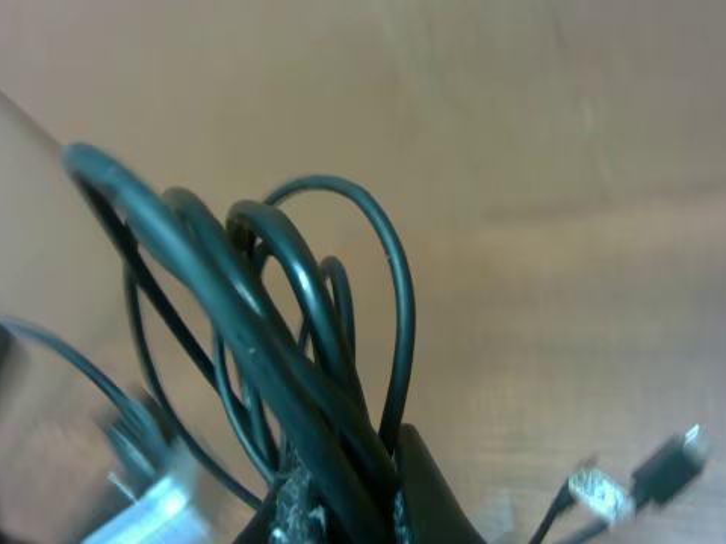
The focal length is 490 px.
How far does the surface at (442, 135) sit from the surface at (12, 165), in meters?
About 0.726 meters

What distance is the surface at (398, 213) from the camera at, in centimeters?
About 63.1 centimeters

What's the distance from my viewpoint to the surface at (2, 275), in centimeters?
About 83.7 centimeters

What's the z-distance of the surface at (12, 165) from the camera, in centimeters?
About 81.4 centimeters

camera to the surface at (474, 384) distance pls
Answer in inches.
About 17.5 inches

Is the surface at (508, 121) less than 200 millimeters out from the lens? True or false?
False

